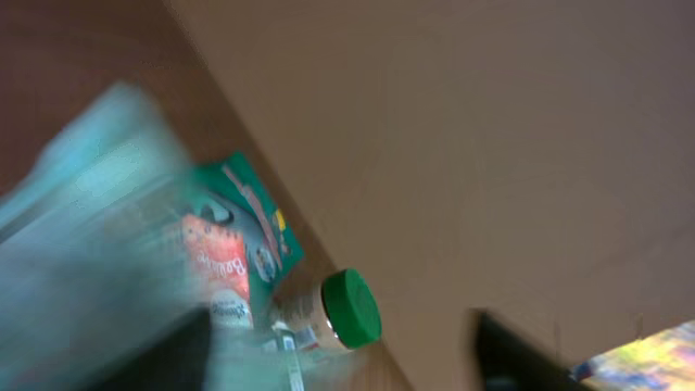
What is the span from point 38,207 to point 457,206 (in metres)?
0.434

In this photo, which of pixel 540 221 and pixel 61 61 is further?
pixel 540 221

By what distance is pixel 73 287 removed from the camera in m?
0.183

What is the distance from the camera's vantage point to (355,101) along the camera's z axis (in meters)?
0.455

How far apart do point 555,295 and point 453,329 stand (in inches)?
6.04

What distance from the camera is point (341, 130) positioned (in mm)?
468

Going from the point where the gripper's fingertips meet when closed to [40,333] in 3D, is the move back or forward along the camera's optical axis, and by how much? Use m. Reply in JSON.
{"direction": "forward", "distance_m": 0.065}

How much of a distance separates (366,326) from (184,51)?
37.5cm

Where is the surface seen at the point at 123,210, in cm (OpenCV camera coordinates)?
(-14.9, 1.1, 23.5)

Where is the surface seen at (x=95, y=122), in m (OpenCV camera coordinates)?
(-0.178, -0.051, 0.249)

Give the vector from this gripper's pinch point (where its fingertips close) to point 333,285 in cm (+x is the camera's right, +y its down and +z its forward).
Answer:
(-0.9, 4.4, 21.0)

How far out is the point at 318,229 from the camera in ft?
1.682

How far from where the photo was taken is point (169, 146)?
12.43 inches

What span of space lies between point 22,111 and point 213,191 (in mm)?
128

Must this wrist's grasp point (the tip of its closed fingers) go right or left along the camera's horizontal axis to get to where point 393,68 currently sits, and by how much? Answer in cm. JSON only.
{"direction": "right", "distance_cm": 6.2}

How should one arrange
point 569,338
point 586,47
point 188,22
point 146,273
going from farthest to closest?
point 569,338 → point 188,22 → point 586,47 → point 146,273

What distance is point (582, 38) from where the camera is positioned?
0.410 meters

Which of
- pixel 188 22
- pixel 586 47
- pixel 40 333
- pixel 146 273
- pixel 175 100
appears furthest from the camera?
pixel 188 22

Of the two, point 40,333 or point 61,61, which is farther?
point 61,61

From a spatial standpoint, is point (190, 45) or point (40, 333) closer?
point (40, 333)

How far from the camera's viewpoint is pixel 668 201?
45.2cm

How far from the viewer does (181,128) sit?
0.345 m

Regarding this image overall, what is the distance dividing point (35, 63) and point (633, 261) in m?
0.671

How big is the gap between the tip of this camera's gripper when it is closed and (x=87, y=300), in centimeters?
16.5

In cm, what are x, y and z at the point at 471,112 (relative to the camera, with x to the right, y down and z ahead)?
(16.1, -10.3, 44.4)

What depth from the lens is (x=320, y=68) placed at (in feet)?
1.470

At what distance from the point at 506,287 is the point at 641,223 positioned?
0.191 meters
